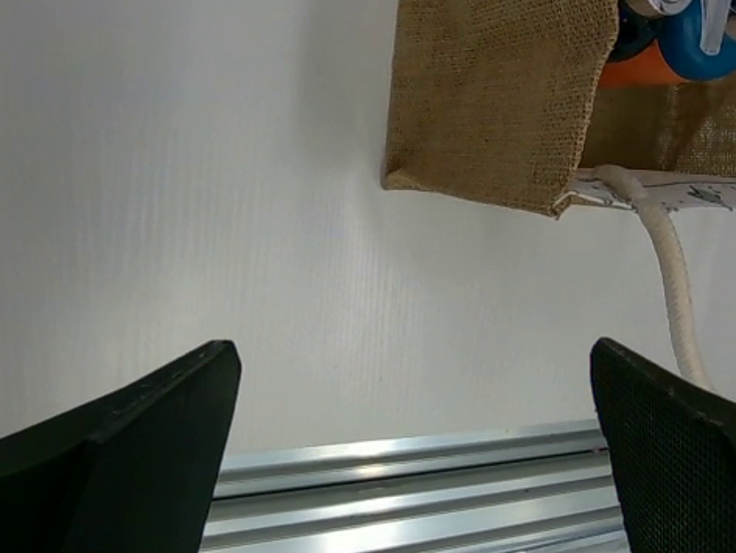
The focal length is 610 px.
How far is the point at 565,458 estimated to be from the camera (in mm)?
465

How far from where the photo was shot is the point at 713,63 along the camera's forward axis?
0.254 m

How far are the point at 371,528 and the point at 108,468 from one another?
13.75 inches

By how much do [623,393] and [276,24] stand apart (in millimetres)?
272

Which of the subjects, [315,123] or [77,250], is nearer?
[77,250]

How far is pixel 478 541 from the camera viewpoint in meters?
0.445

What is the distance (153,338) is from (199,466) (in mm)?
222

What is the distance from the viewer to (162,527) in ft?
0.359

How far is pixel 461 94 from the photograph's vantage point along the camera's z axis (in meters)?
0.292

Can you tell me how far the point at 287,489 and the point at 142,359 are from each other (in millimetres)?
124

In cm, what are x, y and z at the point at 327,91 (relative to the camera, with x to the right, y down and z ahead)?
(-2.2, -10.3, 33.8)

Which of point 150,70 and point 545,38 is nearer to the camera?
point 545,38

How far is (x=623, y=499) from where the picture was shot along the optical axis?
123 mm

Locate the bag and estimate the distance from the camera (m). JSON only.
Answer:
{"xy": [498, 73], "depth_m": 0.264}

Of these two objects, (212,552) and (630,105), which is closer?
(212,552)

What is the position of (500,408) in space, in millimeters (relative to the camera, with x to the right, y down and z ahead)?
(94, 94, 428)

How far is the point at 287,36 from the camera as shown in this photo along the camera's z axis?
0.325 meters

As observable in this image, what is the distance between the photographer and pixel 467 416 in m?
0.419
